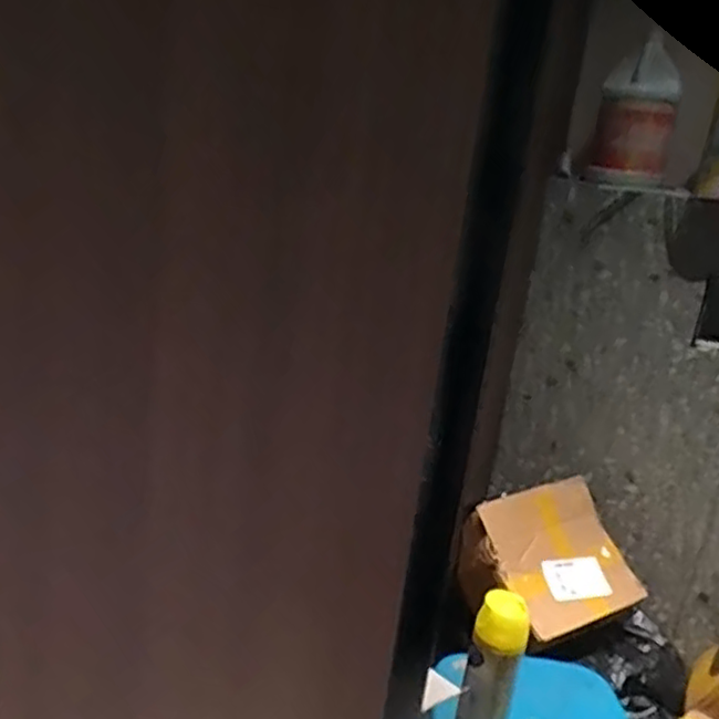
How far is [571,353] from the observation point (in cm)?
138.7

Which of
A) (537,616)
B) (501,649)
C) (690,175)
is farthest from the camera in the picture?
(690,175)

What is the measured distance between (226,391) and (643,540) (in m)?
1.25

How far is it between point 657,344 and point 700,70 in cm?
50.1

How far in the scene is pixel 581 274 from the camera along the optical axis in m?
1.35

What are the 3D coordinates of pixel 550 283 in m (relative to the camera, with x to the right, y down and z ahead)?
(0.367, -0.146, 1.370)

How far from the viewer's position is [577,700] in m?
1.02

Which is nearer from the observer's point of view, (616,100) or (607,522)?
(616,100)

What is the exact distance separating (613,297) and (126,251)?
1130mm

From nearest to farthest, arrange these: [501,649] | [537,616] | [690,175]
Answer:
[501,649]
[537,616]
[690,175]

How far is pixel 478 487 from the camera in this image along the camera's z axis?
1441 millimetres

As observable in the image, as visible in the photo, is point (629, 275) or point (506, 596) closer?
point (506, 596)

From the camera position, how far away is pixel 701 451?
4.411 feet

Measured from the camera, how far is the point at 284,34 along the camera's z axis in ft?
0.98

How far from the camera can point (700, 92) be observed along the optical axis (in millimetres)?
1307

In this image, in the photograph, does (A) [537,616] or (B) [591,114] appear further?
(B) [591,114]

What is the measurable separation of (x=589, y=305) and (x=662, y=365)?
17.3cm

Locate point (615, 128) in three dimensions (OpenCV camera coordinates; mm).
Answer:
(460, -414, 1280)

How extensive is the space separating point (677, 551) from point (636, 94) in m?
0.87

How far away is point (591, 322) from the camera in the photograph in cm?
136.0

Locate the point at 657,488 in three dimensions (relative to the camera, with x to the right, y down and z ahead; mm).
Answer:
(582, 252, 1392)

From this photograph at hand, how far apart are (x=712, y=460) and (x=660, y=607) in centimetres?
32.8

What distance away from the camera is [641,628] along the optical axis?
136.9cm
